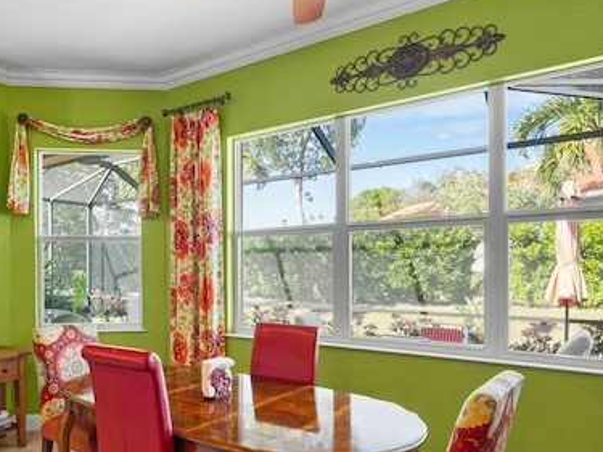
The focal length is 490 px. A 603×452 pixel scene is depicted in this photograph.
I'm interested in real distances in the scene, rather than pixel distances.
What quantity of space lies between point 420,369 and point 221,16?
256cm

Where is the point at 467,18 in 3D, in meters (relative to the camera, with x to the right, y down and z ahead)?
(0.91, -1.16, 3.09)

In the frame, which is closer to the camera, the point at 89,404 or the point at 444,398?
the point at 89,404

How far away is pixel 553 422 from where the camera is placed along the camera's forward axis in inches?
105

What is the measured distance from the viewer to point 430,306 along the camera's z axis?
10.2ft

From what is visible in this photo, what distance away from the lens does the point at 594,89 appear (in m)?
2.85

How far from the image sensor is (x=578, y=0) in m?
2.82

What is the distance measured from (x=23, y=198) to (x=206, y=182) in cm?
149

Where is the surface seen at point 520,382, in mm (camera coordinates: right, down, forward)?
(677, 499, 1641)

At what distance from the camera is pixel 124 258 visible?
404 cm

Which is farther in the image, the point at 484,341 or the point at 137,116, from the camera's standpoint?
the point at 137,116

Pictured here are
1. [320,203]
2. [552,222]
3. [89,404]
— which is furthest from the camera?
[320,203]

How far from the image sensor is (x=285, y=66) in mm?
3692

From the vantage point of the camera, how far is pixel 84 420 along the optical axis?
232 cm

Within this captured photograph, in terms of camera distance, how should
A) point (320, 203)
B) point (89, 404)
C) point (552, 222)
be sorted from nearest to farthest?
point (89, 404), point (552, 222), point (320, 203)

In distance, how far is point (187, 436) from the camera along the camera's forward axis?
1.63 m

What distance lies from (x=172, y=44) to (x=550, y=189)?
2644 mm

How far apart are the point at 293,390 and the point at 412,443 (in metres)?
0.78

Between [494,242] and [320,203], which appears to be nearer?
[494,242]

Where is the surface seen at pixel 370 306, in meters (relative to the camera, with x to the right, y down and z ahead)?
(0.44, 0.54, 3.31)

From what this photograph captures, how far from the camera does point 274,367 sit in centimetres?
272

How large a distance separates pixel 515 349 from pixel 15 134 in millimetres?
3867

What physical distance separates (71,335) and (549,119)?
9.56ft
